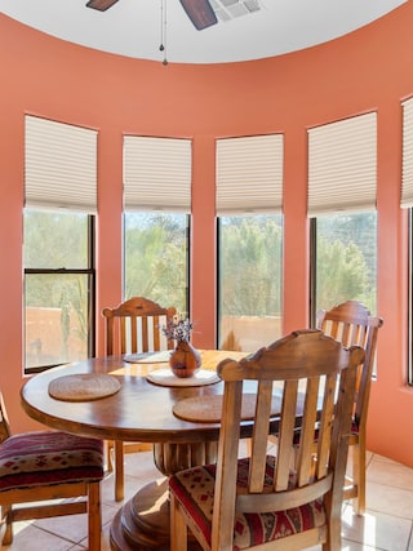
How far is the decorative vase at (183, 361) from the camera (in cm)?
222.3
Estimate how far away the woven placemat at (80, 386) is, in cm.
199.6
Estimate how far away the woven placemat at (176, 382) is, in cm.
218.8
